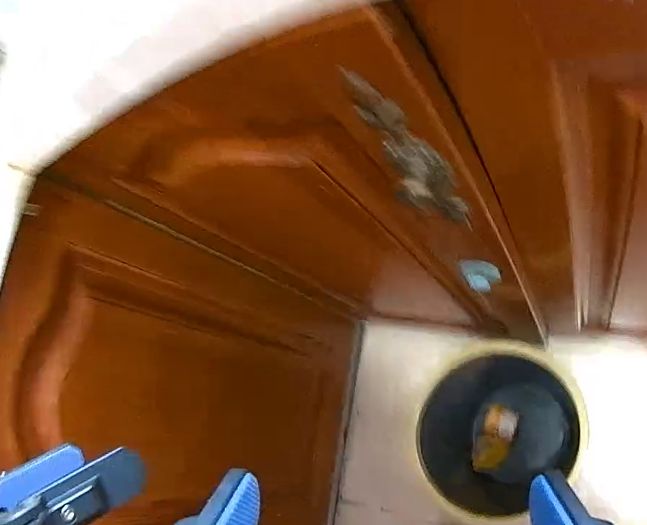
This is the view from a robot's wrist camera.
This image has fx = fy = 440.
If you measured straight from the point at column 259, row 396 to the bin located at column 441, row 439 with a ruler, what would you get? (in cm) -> Roughly 27.9 cm
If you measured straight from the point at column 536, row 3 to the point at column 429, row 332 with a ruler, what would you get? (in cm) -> Roughly 76.7 cm
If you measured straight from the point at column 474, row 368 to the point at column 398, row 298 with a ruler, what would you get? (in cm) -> Roughly 14.6 cm
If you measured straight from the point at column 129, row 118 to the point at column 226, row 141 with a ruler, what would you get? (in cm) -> Roughly 6.7 cm
